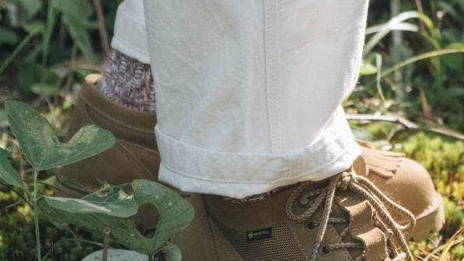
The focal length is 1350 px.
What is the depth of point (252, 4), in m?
0.90
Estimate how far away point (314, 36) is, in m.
0.93
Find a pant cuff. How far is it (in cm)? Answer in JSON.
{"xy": [257, 168], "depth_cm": 94.4}
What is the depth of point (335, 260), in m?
1.02
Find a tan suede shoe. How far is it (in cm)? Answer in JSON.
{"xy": [145, 161], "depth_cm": 110.1}
